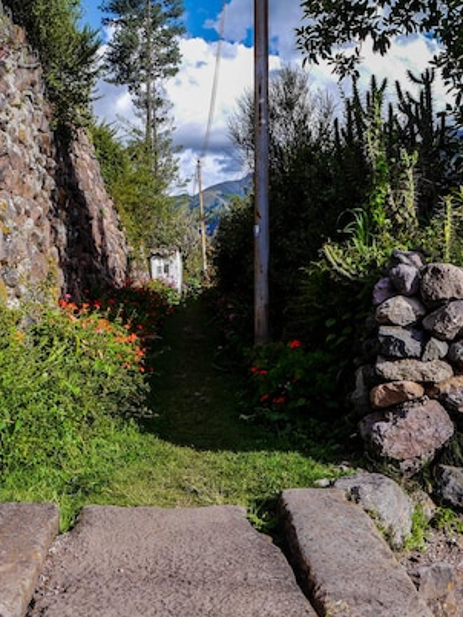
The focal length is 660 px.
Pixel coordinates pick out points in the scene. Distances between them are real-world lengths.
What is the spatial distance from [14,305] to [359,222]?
9.24ft

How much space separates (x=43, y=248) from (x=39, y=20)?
2418 mm

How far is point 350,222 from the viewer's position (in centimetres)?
593

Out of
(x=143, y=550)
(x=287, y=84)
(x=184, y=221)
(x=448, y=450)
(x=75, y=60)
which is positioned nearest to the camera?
(x=143, y=550)

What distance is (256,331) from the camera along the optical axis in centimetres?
658

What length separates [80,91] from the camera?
772cm

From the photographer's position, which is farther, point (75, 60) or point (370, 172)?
point (75, 60)

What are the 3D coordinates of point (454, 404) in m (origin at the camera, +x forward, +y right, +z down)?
(3.96, 1.29, 0.56)

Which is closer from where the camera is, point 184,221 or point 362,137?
point 362,137

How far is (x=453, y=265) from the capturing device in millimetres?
4104

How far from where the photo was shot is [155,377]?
684 centimetres

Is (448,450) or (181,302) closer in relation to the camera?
(448,450)

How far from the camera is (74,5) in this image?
726 centimetres

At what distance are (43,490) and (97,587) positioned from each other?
1225mm

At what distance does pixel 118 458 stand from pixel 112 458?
40mm

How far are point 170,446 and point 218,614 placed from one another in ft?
8.03

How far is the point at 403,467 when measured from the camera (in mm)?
3814

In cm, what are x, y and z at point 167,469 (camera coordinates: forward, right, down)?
(405, -39, 98)

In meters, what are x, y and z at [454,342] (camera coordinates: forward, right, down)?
(4.06, 1.33, 0.20)

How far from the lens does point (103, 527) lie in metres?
2.91

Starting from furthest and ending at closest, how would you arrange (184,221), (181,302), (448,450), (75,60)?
1. (184,221)
2. (181,302)
3. (75,60)
4. (448,450)

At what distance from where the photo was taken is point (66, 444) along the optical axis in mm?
4011

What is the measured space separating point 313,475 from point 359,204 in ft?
10.3
